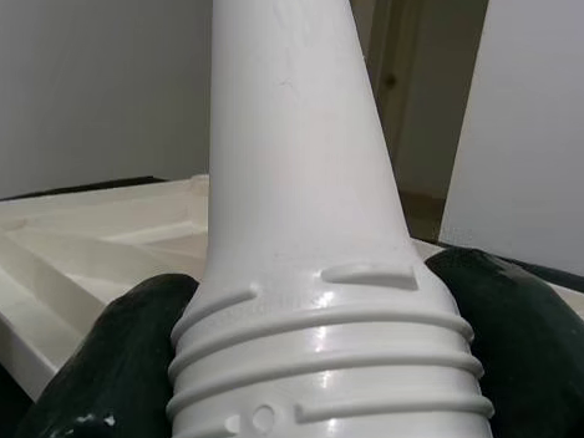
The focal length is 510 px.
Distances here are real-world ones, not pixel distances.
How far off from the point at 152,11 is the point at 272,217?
87.0 centimetres

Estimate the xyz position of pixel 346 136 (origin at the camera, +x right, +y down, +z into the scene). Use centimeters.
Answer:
(0.8, -1.2, 7.6)

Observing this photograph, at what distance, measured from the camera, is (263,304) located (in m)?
0.062

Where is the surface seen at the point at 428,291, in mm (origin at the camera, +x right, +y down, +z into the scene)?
(18, 10, 67)

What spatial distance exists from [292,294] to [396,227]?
0.021m

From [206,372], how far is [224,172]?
0.031 metres

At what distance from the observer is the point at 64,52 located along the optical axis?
2.575ft

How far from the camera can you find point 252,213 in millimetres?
71

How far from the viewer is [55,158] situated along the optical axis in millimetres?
806

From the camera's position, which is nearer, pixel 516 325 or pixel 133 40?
pixel 516 325

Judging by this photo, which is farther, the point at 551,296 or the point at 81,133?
the point at 81,133

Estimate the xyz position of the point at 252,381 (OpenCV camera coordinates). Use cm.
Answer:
(-0.5, 1.9, 5.8)

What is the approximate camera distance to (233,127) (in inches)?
3.09

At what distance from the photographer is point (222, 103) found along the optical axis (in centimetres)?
8.3

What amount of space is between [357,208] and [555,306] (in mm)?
29

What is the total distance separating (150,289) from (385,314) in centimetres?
3.8

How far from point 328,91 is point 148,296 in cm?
4.2

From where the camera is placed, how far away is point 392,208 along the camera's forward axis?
2.99 inches

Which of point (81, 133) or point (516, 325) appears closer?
point (516, 325)

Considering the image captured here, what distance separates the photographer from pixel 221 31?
9.0 centimetres

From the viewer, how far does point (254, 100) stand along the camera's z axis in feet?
0.257
